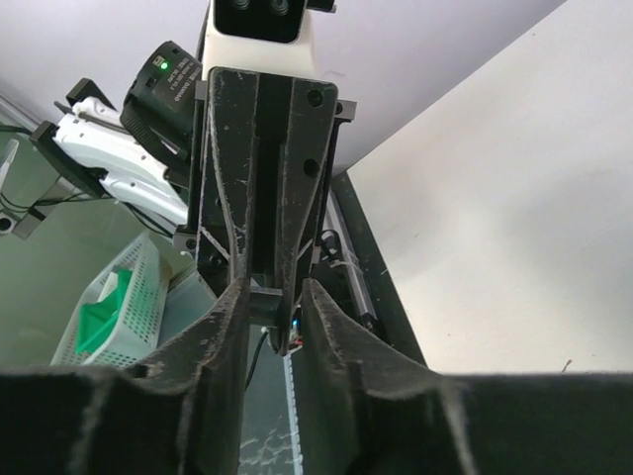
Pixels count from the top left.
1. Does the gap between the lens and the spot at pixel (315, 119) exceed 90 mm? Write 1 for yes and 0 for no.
1
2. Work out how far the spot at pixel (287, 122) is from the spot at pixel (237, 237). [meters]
0.062 m
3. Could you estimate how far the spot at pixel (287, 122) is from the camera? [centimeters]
19.4 cm
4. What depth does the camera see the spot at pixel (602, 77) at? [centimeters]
49.0 cm
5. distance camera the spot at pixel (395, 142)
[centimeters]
67.6 cm
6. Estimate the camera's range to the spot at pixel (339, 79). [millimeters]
693 mm
